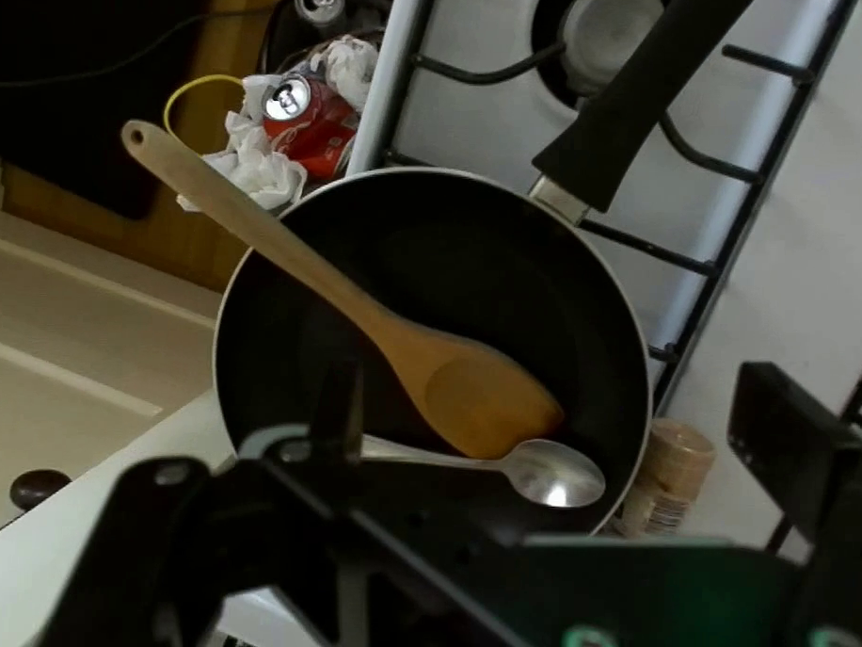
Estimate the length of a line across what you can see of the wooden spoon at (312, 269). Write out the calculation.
Physical size: about 29.7 cm
Edges: (127, 123), (528, 439)
Size in the image = sqrt((528 - 127)^2 + (439 - 123)^2) = 511 px
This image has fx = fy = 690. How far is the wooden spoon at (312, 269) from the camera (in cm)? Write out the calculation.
Distance = focal length * physical size / size in the image = 690 * 29.7 / 511 = 40.1 cm
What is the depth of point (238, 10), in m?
1.37
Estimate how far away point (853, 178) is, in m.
0.41
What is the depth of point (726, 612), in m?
0.08
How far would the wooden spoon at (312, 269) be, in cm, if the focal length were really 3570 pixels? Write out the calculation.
Distance = focal length * physical size / size in the image = 3570 * 29.7 / 511 = 207.5 cm
